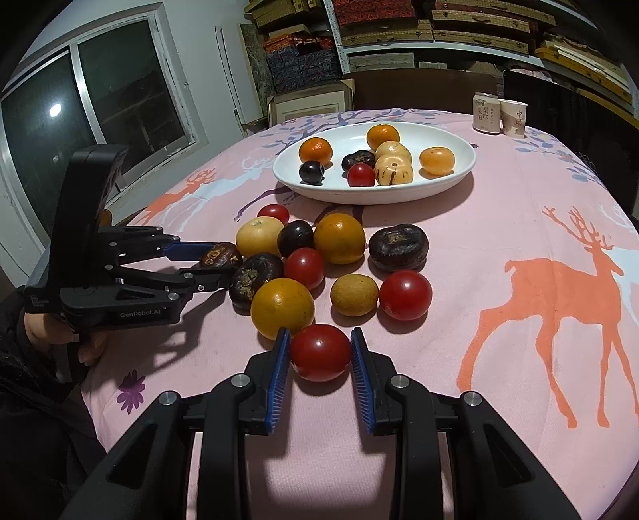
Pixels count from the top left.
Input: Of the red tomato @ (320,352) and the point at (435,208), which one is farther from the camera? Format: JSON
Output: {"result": "point at (435,208)"}
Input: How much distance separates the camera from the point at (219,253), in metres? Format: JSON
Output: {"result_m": 0.197}
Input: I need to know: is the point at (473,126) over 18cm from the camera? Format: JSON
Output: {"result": true}
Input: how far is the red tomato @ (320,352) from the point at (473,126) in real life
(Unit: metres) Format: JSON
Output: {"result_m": 0.586}
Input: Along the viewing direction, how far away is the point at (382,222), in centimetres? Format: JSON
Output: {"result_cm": 21.6}
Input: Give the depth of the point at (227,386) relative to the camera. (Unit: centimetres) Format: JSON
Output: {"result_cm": 7.2}
